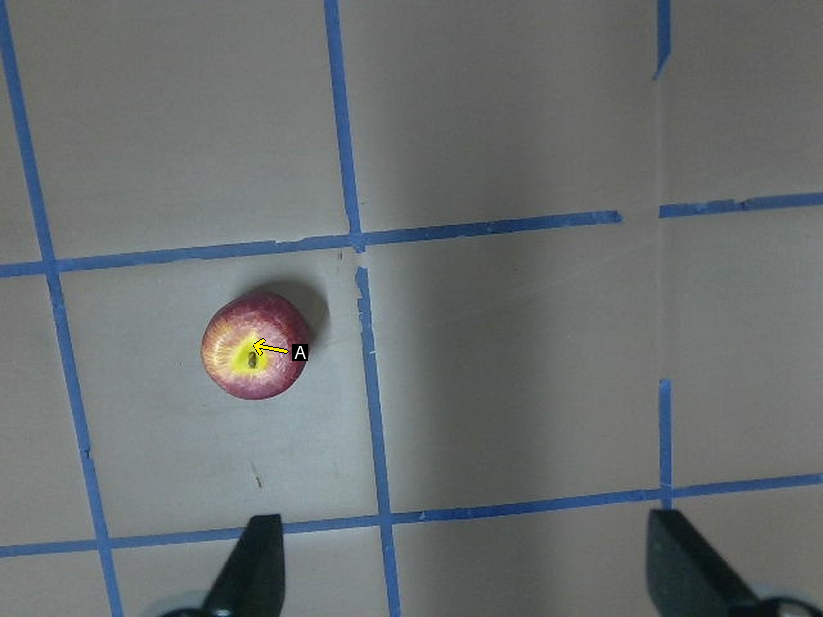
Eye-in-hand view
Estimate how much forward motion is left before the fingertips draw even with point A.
Approx. 25.3 centimetres.

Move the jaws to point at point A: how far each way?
Left by 12.5 centimetres / up by 0.5 centimetres.

